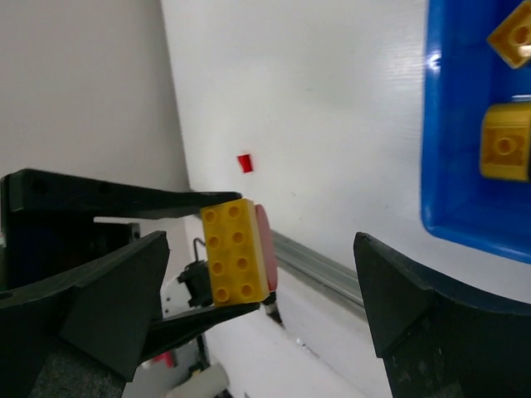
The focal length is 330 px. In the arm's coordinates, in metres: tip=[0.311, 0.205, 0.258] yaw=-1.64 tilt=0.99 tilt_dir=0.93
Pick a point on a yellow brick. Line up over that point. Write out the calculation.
Yellow brick: at (236, 269)
Spot straight below the gripper: (441, 170)
Gap right in the image ≈ -0.037 m
Gap up in the image ≈ -0.043 m
Image right, in the arm's axes = (cos(yaw), sin(yaw)) = (cos(-1.64), sin(-1.64)) = (-0.069, -0.998)
Image up, in the arm's axes = (-sin(yaw), cos(yaw)) = (0.998, -0.069)
Move = gap right * image right + gap up * image up = -0.037 * (-0.069, -0.998) + (-0.043) * (0.998, -0.069) = (-0.040, 0.040) m
New position = tip + move = (0.311, 0.205) + (-0.040, 0.040) = (0.271, 0.245) m
Length of the move = sqrt((-0.040)^2 + 0.040^2) = 0.057 m
Already lined up (within 0.02 m)? 0.057 >= 0.02, so no
